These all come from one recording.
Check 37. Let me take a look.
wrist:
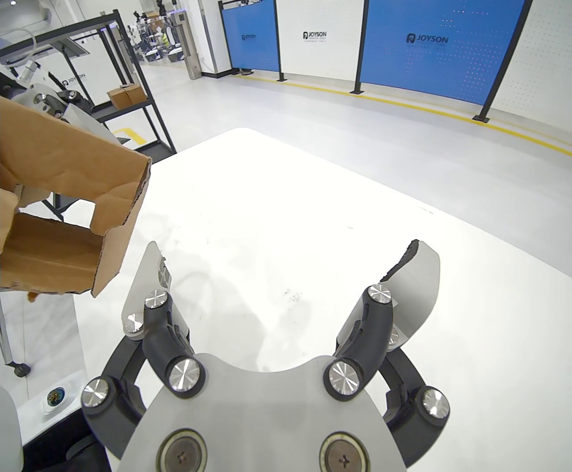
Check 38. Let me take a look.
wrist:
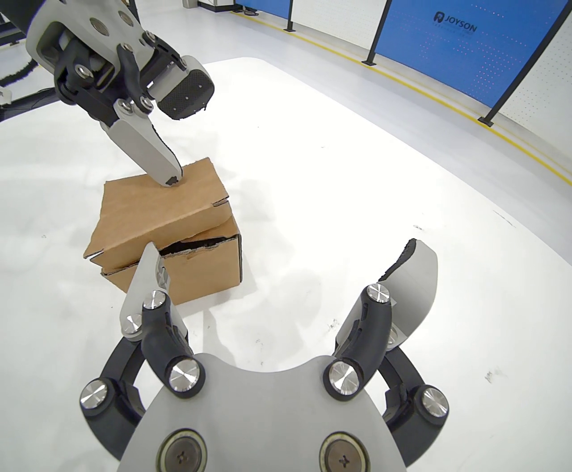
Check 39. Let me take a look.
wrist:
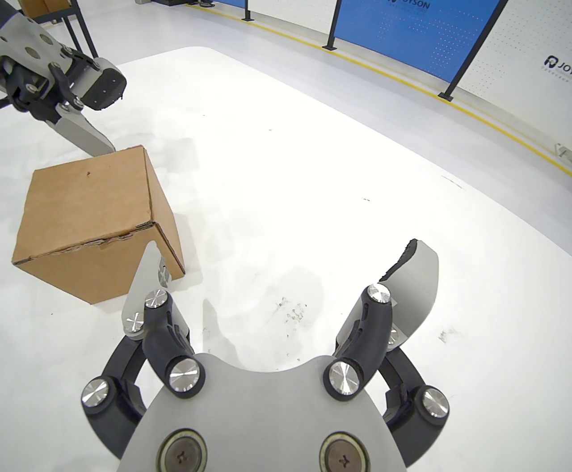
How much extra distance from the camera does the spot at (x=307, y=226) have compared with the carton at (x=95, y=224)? 10.8 cm
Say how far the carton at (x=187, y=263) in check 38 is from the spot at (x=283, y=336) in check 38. 10.3 cm
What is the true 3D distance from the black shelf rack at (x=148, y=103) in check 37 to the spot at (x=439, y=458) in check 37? 169.6 cm
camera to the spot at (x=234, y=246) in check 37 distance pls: 39.4 cm
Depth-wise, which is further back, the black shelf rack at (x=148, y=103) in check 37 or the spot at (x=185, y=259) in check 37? the black shelf rack at (x=148, y=103) in check 37
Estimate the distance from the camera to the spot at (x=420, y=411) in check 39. 6.5 cm
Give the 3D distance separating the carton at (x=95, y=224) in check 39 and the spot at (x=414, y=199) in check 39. 32.4 cm
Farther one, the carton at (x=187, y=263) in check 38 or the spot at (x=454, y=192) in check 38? the spot at (x=454, y=192) in check 38
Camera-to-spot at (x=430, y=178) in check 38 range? 30.2 cm
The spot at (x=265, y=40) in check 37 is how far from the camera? 290.1 cm
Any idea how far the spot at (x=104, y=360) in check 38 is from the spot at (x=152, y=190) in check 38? 14.1 cm
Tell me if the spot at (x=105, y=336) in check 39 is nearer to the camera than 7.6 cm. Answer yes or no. no
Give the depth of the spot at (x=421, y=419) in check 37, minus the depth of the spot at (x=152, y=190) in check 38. -8.8 cm
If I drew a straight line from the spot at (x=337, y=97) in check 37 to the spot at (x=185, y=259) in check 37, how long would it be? 283.4 cm
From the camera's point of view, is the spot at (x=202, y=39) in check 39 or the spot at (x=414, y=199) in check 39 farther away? the spot at (x=202, y=39) in check 39
